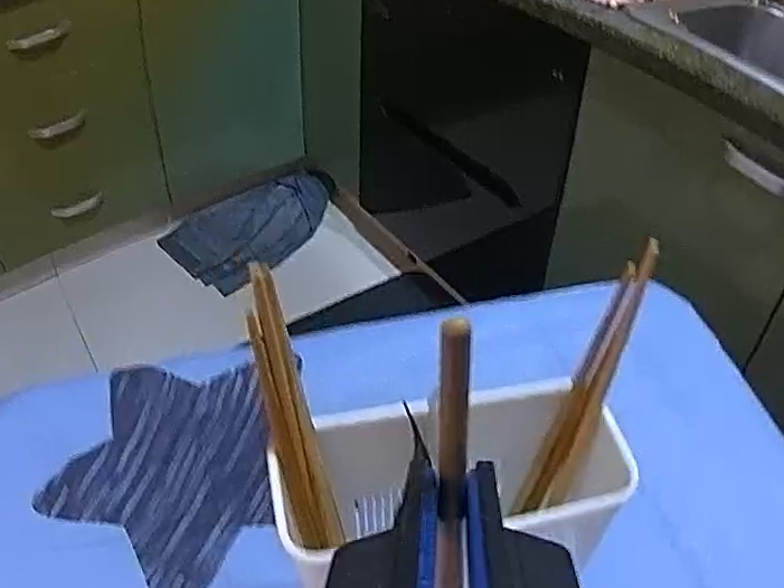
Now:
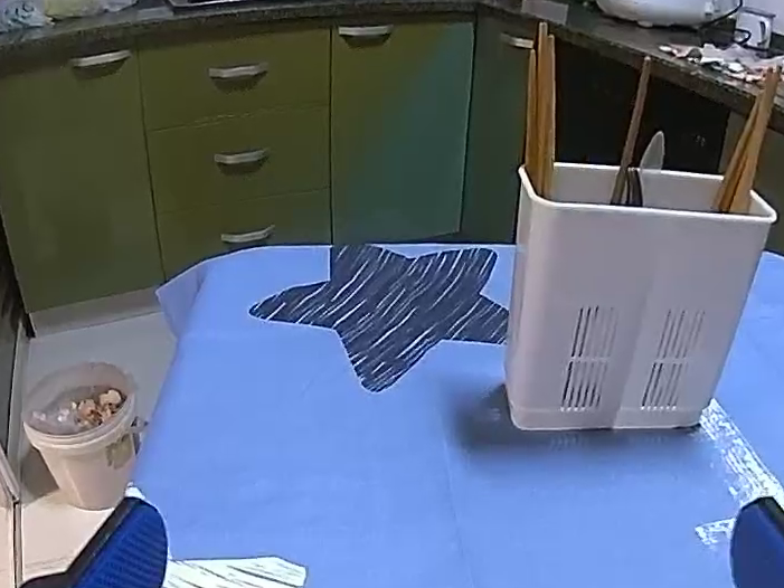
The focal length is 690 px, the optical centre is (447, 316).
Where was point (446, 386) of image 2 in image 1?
out of view
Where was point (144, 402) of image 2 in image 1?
hidden
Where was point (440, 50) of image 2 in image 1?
out of view
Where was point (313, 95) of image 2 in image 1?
[124, 44]
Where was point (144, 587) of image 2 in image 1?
on the gripper
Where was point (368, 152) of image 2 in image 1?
[193, 92]
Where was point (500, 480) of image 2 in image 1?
out of view
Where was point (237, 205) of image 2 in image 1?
[61, 175]
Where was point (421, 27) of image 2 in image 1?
out of view
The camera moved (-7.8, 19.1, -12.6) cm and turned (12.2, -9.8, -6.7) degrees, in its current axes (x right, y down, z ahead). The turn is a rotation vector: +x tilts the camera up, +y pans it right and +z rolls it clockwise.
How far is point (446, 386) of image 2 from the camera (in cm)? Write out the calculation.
Match in image 1: out of view, so can't triangulate
Estimated depth: about 47.7 cm
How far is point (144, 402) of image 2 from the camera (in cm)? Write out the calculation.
Match in image 1: hidden, so can't triangulate
Estimated depth: about 149.3 cm
